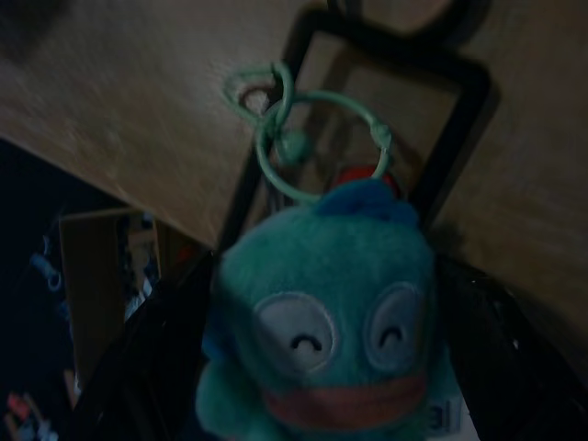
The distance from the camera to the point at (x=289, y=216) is 108 mm.
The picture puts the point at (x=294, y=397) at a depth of 97 mm.
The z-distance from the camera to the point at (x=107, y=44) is 170 mm.
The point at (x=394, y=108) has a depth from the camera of 135 mm.
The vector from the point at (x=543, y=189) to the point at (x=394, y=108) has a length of 58 mm.
